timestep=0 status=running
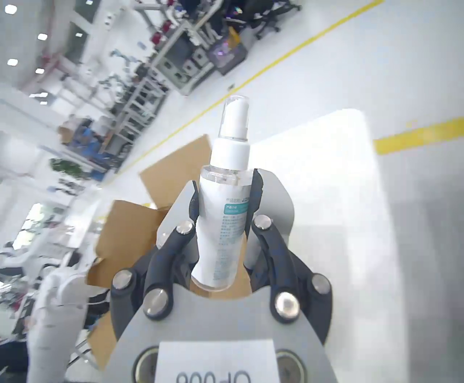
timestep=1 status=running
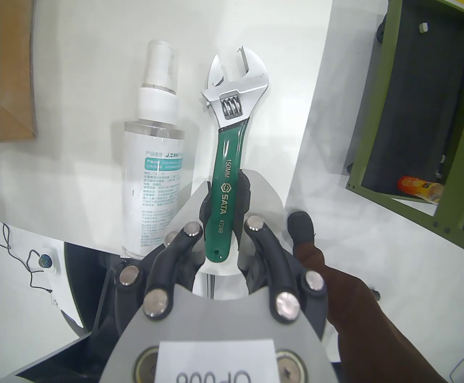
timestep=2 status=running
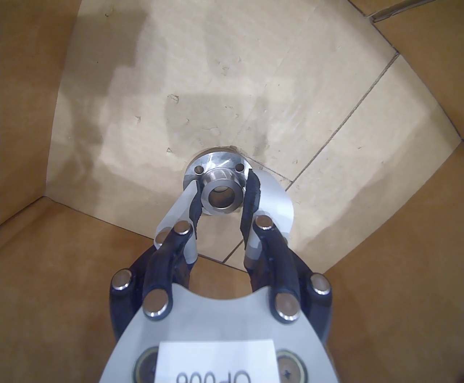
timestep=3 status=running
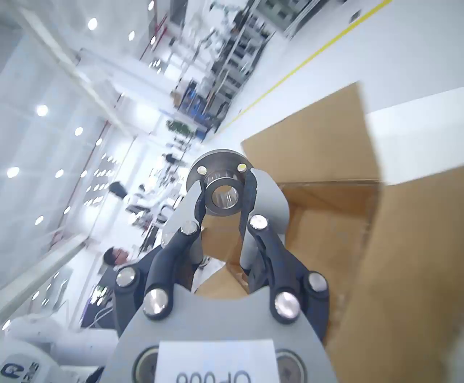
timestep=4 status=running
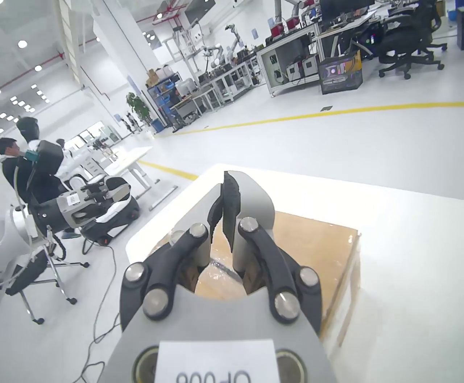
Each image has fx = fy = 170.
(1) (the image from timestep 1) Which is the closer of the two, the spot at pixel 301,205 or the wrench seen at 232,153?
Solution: wrench seen at 232,153
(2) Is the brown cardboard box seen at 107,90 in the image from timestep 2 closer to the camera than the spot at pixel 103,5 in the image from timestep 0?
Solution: Yes.
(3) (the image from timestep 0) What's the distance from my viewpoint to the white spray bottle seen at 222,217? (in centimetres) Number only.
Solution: 11.3
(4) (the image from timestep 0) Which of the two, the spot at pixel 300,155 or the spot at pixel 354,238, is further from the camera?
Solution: spot at pixel 300,155
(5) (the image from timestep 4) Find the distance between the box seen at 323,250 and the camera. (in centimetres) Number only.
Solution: 20.1
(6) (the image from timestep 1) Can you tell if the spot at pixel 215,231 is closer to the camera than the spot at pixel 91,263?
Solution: Yes.
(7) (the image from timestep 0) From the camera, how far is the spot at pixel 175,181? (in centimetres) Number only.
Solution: 43.2
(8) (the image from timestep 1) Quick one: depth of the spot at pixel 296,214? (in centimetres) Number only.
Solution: 74.2
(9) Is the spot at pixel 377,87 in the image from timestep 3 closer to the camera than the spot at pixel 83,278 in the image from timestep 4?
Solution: Yes.
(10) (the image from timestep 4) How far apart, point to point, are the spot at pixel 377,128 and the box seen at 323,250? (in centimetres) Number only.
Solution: 183.7
